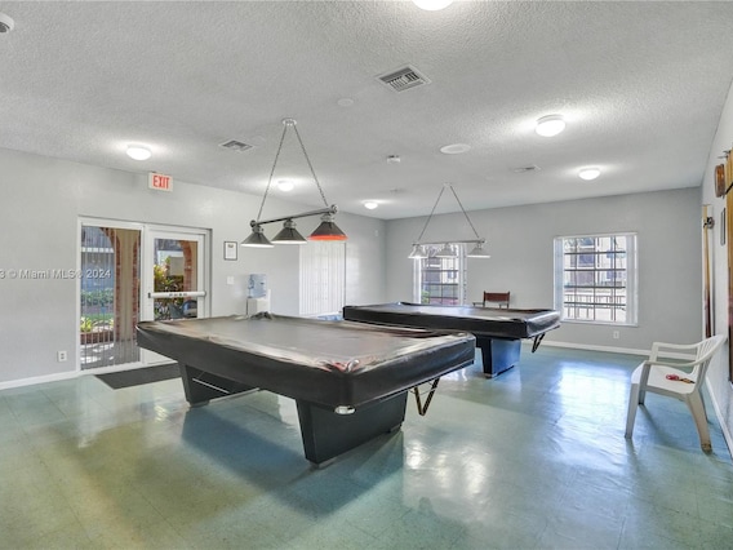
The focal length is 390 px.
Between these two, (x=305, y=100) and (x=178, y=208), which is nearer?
(x=305, y=100)

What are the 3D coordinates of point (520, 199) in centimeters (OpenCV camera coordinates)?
(273, -134, 701)

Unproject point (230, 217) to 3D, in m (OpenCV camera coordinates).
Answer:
(-2.19, -0.92, 6.27)

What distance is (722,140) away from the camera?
11.2 ft

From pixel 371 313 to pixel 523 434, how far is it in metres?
2.66

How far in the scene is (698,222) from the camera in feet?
19.5

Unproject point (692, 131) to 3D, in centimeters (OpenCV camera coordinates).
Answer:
(306, -135, 375)

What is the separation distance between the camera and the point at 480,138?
3942 mm

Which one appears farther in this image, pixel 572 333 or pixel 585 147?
pixel 572 333

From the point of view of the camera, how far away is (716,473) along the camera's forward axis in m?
2.56

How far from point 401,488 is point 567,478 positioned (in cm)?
105

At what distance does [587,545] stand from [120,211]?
18.8 feet

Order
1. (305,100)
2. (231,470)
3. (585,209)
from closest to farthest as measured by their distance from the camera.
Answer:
(231,470), (305,100), (585,209)

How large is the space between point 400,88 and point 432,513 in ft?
9.02

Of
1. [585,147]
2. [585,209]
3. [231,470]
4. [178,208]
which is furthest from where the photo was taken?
[585,209]

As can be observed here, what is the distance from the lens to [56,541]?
6.09 feet

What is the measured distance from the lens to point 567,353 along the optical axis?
641 centimetres

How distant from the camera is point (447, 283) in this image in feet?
28.6

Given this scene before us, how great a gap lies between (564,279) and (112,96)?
7114 mm

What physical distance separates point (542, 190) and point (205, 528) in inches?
245

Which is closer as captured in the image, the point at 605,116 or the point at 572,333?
the point at 605,116

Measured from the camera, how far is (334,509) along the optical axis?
7.06 feet

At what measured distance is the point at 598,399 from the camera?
402 centimetres
